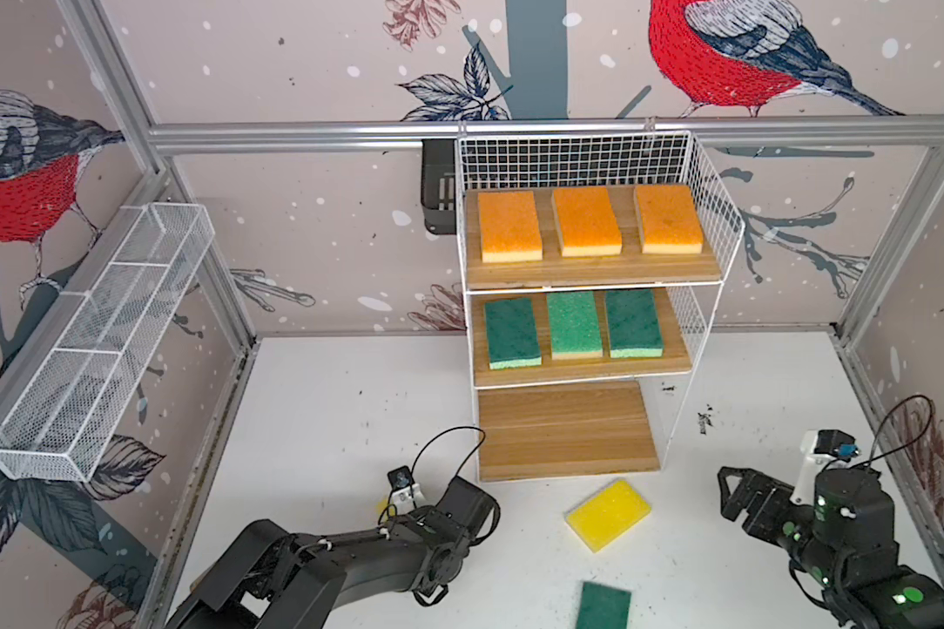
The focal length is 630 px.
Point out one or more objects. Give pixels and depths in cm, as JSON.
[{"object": "yellow sponge", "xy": [602, 517], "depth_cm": 96.5}, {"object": "white wire wooden shelf unit", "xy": [594, 271], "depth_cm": 72.9}]
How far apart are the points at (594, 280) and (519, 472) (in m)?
0.411
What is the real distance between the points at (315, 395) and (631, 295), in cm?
59.1
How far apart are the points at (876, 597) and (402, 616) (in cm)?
59.2
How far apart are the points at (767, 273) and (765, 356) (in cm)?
15.6
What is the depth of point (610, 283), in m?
0.719
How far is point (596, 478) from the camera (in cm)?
102.0
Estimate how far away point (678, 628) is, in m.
0.873
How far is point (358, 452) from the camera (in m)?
1.071
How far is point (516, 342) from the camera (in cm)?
85.5
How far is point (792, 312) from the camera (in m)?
1.250
